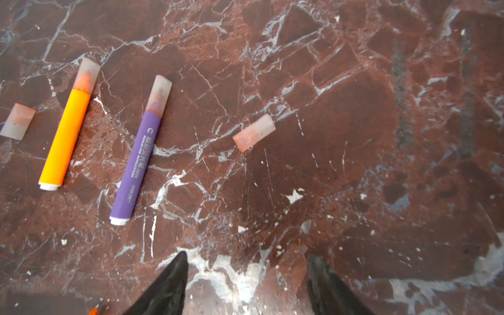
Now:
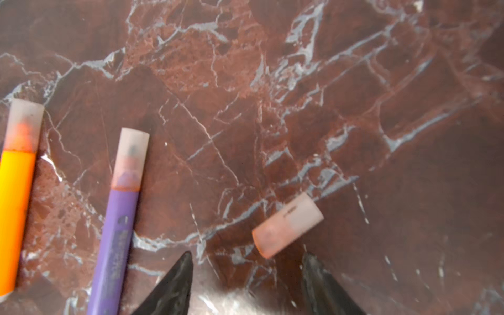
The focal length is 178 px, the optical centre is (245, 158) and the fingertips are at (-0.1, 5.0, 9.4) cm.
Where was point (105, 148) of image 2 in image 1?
[140, 93]
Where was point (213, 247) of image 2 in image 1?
[207, 152]
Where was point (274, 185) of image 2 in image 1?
[248, 114]
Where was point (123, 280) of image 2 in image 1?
[144, 173]
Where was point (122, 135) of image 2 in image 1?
[156, 80]
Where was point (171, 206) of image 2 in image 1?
[182, 128]
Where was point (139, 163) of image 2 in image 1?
[163, 99]
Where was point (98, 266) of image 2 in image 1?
[129, 160]
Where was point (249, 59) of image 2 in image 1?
[239, 43]
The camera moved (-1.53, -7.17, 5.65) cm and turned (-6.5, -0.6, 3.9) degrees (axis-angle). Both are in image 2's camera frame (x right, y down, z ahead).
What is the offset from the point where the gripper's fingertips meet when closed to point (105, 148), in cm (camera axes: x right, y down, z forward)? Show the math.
Same point in image 1: (140, 93)
Lens distortion: small, but non-square pixels can throw off triangulation
Estimated depth ≈ 12.7 cm
Right of the camera = (x - centre x) * depth / focal length = (105 - 245) * 12.7 / 178 = -10.0 cm
Down from the camera = (y - centre y) * depth / focal length = (148 - 158) * 12.7 / 178 = -0.7 cm
Offset = (right, down, depth) - fingertips = (-10.0, -0.7, 12.7) - (-0.1, 5.0, 9.4) = (-9.9, -5.7, 3.3) cm
Between the fingers? no
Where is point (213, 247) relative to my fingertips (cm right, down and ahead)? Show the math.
Same point in image 1: (207, 152)
Lens distortion: small
With the camera's turn undone = (207, 152) rotated by (6.5, 0.6, -3.9) degrees = (208, 134)
Disparity in y = 134 - 247 = -113 px
Pixels from centre = 134 - 158 = -24 px
Depth = (focal length * move down - pixels from centre * move ahead) / disparity = (178 * (-7.17) - (-24) * 5.65) / (-113) = (-1276.26 - (-135.6)) / (-113) = -1140.66 / (-113) = 10.1 cm
Right of the camera ≈ -1.8 cm
Down from the camera ≈ 4.7 cm
Offset = (right, down, depth) - fingertips = (-1.8, 4.7, 10.1) - (-0.1, 5.0, 9.4) = (-1.7, -0.3, 0.7) cm
Between the fingers? maybe
